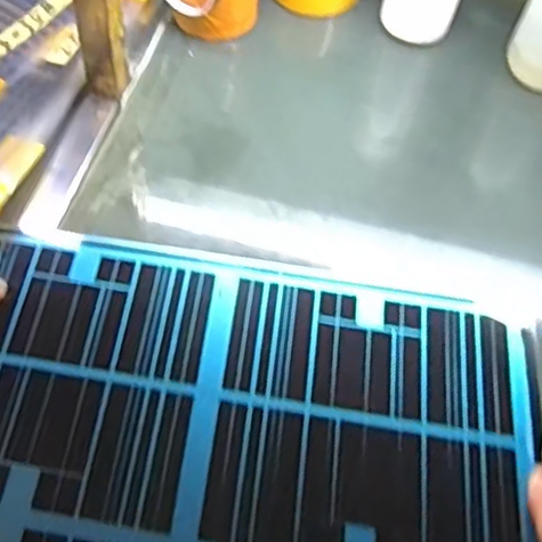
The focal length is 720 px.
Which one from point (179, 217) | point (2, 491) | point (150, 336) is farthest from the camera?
point (179, 217)

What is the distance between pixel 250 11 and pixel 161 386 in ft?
1.221

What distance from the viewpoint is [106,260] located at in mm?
545

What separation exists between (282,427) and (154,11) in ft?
1.383

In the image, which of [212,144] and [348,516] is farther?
[212,144]

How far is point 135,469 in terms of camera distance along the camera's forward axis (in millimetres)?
475

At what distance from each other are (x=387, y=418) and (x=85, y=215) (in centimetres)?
27.9

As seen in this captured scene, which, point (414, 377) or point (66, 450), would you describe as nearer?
point (66, 450)

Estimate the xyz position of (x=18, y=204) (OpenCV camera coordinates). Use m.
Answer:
(-0.201, -0.053, 0.559)

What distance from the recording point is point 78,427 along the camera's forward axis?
1.585 feet

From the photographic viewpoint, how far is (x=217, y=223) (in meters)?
0.580

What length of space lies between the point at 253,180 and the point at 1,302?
228 mm

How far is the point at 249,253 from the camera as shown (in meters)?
0.566

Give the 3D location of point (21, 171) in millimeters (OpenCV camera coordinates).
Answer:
(-198, -78, 554)

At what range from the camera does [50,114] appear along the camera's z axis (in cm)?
59.8

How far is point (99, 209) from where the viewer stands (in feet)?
1.903

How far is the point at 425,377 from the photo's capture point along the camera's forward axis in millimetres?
529

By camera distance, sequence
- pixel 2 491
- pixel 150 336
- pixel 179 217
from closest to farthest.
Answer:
pixel 2 491 < pixel 150 336 < pixel 179 217

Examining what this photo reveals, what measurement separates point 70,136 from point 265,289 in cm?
22.5

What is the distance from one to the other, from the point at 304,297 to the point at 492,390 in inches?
5.74

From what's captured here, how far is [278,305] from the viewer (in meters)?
0.544

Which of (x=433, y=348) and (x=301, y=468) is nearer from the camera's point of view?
(x=301, y=468)

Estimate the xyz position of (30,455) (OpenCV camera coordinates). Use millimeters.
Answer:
(-159, 121, 473)
